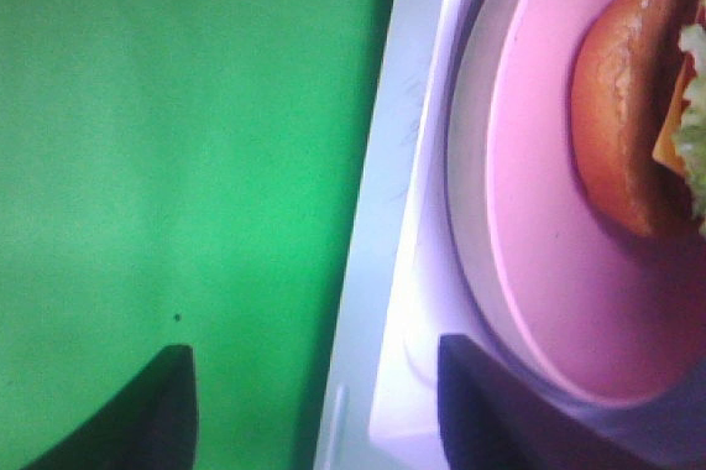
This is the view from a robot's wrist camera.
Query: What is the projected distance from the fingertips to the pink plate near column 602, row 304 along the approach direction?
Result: ~13.7 cm
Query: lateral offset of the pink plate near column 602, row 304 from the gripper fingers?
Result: 13.0 cm to the right
